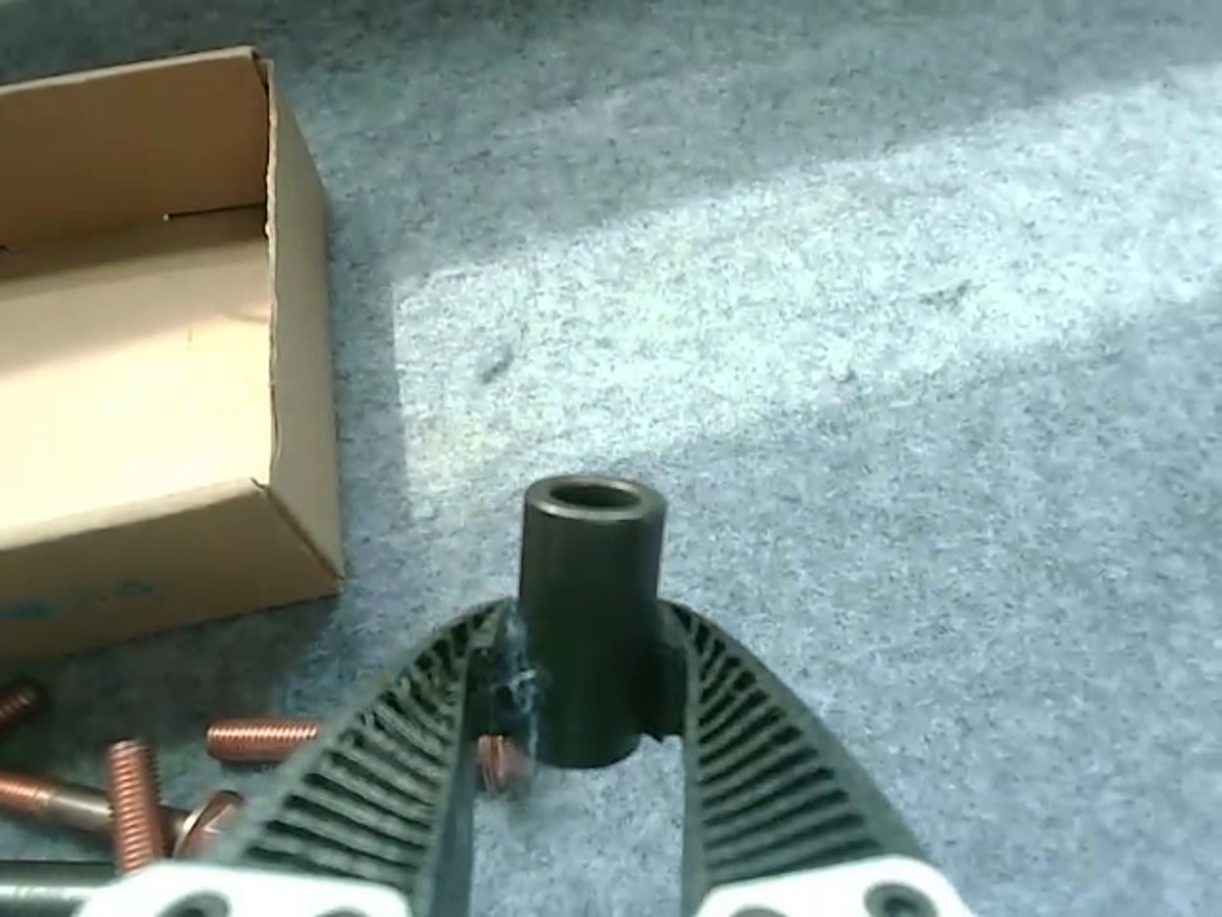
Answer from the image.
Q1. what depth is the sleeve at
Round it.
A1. Approximately 4 inches.

